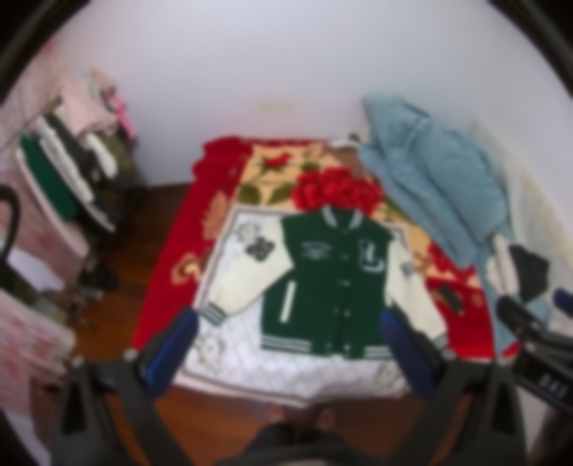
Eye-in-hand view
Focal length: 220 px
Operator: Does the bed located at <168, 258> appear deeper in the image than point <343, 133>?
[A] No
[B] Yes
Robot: A
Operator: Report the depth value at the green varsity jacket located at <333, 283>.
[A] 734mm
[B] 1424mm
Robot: A
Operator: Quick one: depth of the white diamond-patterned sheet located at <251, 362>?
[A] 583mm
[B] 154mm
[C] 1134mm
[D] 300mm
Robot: A
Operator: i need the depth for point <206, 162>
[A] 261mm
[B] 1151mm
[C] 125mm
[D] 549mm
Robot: B
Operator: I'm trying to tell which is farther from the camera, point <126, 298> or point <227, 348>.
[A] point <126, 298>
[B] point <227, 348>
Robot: A
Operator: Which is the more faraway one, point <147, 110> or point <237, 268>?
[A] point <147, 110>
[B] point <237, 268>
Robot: A
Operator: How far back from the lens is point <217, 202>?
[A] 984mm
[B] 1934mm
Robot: A
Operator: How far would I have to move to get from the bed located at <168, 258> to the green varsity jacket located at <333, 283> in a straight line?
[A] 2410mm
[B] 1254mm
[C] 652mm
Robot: C
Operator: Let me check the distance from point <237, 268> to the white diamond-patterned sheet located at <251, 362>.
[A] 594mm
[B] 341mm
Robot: B
